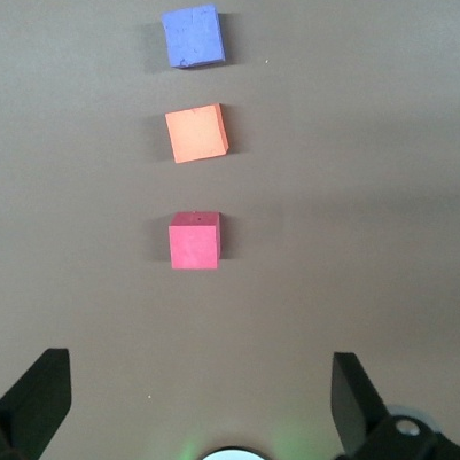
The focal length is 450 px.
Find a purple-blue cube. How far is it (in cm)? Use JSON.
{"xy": [192, 29], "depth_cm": 49.6}
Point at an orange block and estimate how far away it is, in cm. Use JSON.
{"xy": [196, 130], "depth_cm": 52.4}
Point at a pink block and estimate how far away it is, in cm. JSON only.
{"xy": [194, 230], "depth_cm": 56.1}
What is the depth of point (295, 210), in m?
0.606
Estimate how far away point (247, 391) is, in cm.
68.7
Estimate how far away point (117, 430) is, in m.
0.718
